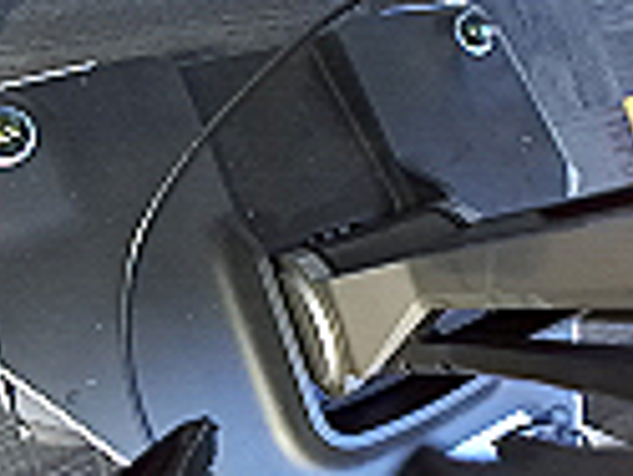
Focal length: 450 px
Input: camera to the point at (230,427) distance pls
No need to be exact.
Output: It's 0.37 m away.
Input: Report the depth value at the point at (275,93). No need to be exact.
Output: About 0.53 m from the camera.
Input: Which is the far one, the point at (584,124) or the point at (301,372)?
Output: That's the point at (584,124).
